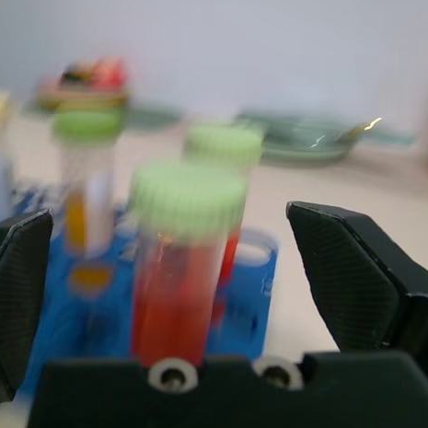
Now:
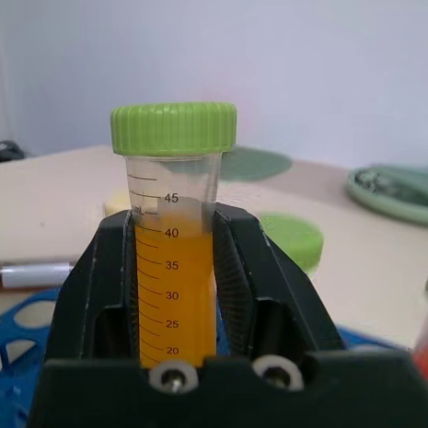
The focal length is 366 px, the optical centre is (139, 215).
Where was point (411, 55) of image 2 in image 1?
[272, 17]
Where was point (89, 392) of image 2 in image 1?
on the gripper
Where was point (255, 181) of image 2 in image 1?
[144, 131]
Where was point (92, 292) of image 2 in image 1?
on the gripper
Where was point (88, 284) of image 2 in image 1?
on the gripper
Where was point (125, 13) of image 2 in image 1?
out of view
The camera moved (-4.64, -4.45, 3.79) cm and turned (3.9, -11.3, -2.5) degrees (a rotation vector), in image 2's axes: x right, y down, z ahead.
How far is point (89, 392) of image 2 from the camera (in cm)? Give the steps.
Match in image 1: it moves with the camera, so can't triangulate
Depth by eye ≈ 5.4 cm
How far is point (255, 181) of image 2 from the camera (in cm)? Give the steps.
Match in image 1: (144, 131)
Lens distortion: small
With the camera's turn undone = (144, 131) rotated by (-3.9, 11.3, 2.5) degrees = (220, 157)
Shift in x = 220 - 255 = -35 px
Pixels from centre = 220 - 139 = 81 px
Depth = (focal length · move right - pixels from centre · move ahead) / shift = (366 · (-4.64) - 81 · 3.79) / (-35) = (-1698.24 - 306.99) / (-35) = -2005.23 / (-35) = 57.3 cm
